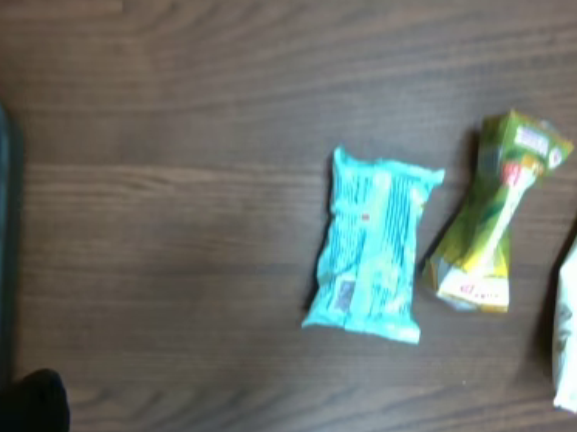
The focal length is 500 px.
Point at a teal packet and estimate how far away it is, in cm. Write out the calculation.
Position in the image: (379, 195)
Opposite edges: (361, 331), (391, 162)
Span in the image = sqrt((391 - 361)^2 + (331 - 162)^2) = 172 px
Physical span ≈ 12.1 cm
Depth = focal length * physical span / span in the image = 500 * 12.1 / 172 = 35.2 cm
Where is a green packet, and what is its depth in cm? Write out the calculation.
Position in the image: (525, 149)
Opposite edges: (457, 307), (534, 120)
Span in the image = sqrt((534 - 457)^2 + (307 - 120)^2) = 202 px
Physical span ≈ 13.2 cm
Depth = focal length * physical span / span in the image = 500 * 13.2 / 202 = 32.7 cm
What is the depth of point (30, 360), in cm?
36.3
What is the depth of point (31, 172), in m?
0.365
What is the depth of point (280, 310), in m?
0.372
